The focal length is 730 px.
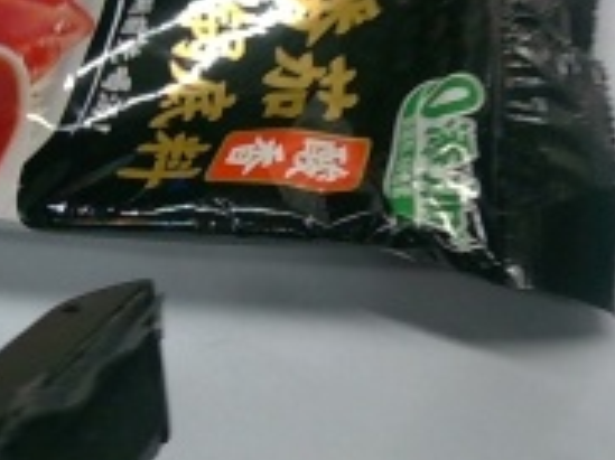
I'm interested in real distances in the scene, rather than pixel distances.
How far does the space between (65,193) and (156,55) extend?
0.041 m

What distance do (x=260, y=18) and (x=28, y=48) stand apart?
56 mm

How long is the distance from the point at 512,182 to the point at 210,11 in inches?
3.46

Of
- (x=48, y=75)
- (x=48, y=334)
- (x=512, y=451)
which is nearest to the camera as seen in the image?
(x=48, y=334)

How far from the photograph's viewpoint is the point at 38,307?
0.585ft

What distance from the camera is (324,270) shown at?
0.164m

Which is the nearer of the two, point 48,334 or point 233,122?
point 48,334

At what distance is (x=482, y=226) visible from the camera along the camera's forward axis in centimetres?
13.6

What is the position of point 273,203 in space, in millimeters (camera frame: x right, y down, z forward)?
(-6, -5, 149)

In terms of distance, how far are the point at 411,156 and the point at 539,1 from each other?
5.6cm

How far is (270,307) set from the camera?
16.2cm

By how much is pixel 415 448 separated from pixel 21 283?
103mm

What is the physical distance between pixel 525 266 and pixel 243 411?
0.064 meters

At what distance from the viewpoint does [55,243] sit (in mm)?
188

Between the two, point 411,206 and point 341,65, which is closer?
point 411,206

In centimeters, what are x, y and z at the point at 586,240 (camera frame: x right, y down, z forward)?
(5.6, 0.2, 13.9)

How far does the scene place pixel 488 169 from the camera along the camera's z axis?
141 millimetres

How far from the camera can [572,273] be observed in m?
0.137

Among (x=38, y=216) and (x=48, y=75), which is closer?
(x=38, y=216)

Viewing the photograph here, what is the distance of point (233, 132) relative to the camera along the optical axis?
0.165m

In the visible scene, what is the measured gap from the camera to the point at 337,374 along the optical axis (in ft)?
0.491

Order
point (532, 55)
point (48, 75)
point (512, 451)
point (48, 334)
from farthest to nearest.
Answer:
1. point (48, 75)
2. point (532, 55)
3. point (512, 451)
4. point (48, 334)

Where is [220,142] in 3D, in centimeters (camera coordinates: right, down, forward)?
(-1.8, -1.9, 16.4)
